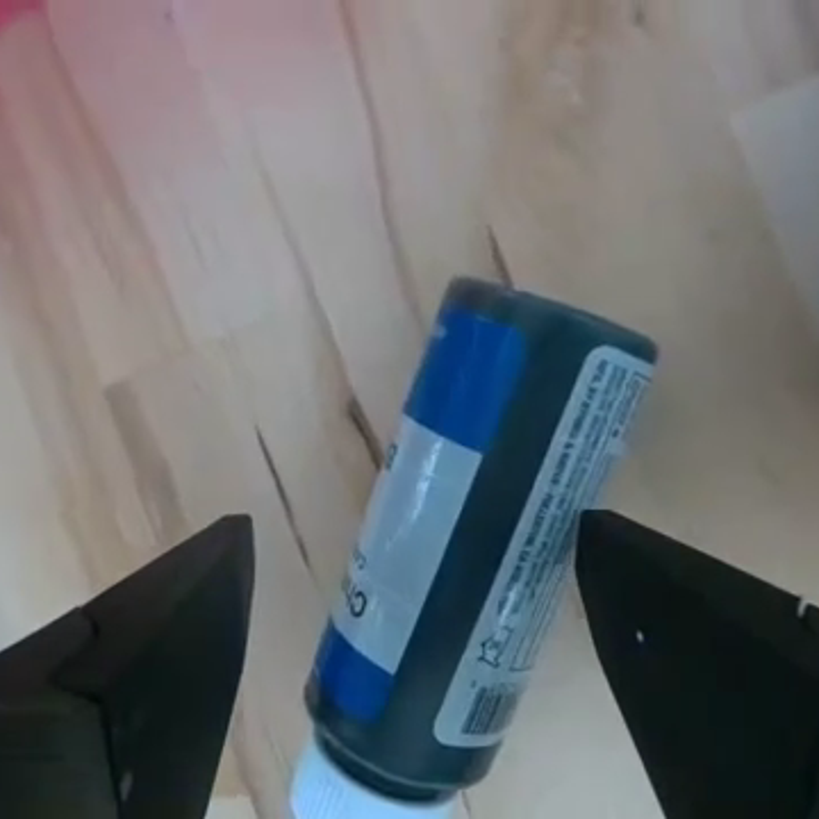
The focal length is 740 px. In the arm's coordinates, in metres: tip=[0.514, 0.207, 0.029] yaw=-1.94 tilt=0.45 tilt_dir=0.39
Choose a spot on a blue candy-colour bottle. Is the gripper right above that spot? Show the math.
Blue candy-colour bottle: pixel (478, 535)
Going straight down, the gripper lands at: (425, 545)
Offset right in the image ≈ 0.008 m
Offset up in the image ≈ 0.003 m
Image right, in the arm's axes = (cos(yaw), sin(yaw)) = (cos(-1.94), sin(-1.94)) = (-0.361, -0.933)
Image up, in the arm's axes = (-sin(yaw), cos(yaw)) = (0.933, -0.361)
Move = offset right × image right + offset up × image up = 0.008 × (-0.361, -0.933) + 0.003 × (0.933, -0.361) = (0.000, -0.009) m
Target = tip + move = (0.514, 0.207) + (0.000, -0.009) = (0.514, 0.198) m
Length of the move = √(0.000² + (-0.009)²) = 0.009 m
Lined up (within 0.02 m)? 0.009 < 0.02, so yes
